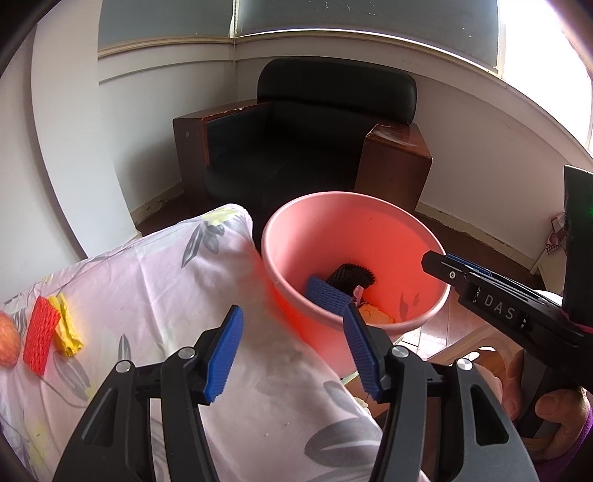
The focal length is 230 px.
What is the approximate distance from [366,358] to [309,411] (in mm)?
110

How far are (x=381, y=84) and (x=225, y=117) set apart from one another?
0.695m

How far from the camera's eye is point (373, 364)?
0.233ft

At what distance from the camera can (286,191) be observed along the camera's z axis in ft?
2.227

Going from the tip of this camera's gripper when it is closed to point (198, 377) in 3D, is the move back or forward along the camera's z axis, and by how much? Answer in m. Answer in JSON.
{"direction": "back", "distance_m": 0.065}

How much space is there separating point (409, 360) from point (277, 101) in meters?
1.214

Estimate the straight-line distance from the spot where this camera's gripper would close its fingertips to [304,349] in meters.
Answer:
0.072

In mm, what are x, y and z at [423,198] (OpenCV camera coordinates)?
(778, -321, 1194)

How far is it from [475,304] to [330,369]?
132 millimetres

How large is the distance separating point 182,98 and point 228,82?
0.393m

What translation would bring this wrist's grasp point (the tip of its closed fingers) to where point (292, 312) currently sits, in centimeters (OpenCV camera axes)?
(-0.2, 2.0, 7.1)

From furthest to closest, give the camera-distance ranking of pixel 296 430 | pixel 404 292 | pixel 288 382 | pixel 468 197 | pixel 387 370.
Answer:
1. pixel 468 197
2. pixel 404 292
3. pixel 288 382
4. pixel 296 430
5. pixel 387 370

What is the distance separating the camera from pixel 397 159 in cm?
48.3

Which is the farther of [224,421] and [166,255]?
[166,255]

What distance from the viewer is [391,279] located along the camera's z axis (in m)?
0.348

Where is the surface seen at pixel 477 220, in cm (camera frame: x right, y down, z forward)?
(112.7, -19.2, 107.0)

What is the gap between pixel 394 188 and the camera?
1.753 ft

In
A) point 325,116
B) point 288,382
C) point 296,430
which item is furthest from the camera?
point 325,116

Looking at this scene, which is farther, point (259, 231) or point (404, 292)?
point (259, 231)

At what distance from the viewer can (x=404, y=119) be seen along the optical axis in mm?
804

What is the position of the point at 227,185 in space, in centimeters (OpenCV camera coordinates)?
(-23.0, -22.7, 73.8)

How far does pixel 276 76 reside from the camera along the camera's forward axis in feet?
3.001

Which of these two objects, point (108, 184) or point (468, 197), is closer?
point (108, 184)

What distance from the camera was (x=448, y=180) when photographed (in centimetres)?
103.8

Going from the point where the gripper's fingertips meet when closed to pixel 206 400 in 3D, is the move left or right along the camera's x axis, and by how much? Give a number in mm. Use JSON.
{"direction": "left", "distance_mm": 29}

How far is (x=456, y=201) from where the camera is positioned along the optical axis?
42.68 inches

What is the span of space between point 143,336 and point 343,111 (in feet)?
3.517
